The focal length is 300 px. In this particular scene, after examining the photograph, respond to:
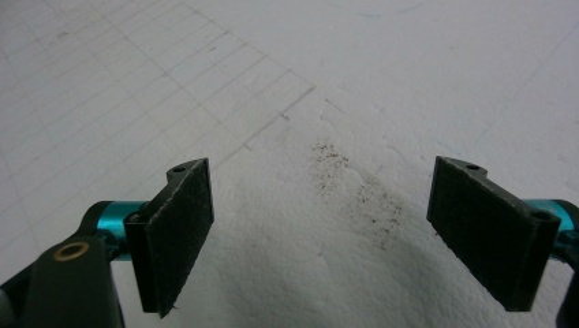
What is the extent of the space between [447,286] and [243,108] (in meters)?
0.12

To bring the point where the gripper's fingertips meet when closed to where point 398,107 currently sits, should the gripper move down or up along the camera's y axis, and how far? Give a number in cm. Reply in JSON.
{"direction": "up", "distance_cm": 3.3}

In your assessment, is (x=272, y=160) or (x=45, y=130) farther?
(x=45, y=130)

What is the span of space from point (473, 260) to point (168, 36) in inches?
8.16

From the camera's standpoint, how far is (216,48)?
0.598 feet

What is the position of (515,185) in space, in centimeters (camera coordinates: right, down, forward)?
(8.6, 0.8, 11.2)

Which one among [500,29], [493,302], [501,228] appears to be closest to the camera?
[501,228]

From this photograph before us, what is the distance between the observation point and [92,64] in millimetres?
192

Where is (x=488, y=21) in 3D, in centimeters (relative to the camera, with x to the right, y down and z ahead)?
(10.9, -7.8, 16.1)

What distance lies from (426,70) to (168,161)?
135 mm

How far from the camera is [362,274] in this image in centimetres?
10.3

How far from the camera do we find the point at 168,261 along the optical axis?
6.7cm

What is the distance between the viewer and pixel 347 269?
0.343ft

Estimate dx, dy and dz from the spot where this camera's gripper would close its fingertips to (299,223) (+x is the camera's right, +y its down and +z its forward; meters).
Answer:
(-0.005, 0.017, 0.004)

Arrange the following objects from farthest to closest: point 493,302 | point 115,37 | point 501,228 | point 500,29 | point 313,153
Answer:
1. point 115,37
2. point 500,29
3. point 313,153
4. point 493,302
5. point 501,228

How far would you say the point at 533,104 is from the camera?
129 millimetres

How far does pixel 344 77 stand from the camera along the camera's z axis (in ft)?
0.51

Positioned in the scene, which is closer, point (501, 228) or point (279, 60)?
point (501, 228)

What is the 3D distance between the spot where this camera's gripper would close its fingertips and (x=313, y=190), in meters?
0.01

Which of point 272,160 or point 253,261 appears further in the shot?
point 272,160

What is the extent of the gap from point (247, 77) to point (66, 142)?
0.10 m

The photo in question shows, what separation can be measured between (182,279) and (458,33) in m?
0.18

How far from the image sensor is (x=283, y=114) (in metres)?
0.15

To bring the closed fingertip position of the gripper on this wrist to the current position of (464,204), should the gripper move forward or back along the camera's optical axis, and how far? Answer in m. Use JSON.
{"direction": "back", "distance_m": 0.035}

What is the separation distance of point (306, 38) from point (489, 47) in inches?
3.79

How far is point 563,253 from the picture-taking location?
0.06 metres

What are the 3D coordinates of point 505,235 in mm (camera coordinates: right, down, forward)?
(48, 16, 65)
